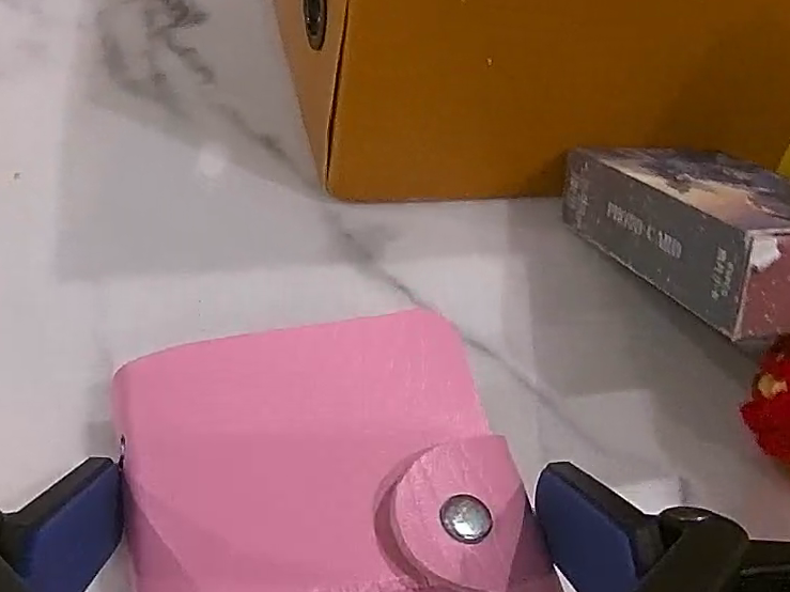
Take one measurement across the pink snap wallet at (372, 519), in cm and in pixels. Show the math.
Physical span ≈ 7.0 cm
Endpoints: (132, 557), (527, 496)
Apparent span = √((527 − 132)² + (557 − 496)²) = 400 px
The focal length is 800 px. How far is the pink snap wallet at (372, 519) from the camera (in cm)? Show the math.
Distance = focal length × physical span / apparent span = 800 × 7.0 / 400 = 14.0 cm
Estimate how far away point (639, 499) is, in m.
0.170
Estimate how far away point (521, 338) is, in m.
0.200
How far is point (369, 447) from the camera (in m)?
0.141
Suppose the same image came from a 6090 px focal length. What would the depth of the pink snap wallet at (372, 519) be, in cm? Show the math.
Distance = focal length × physical span / apparent span = 6090 × 7.0 / 400 = 106.6 cm
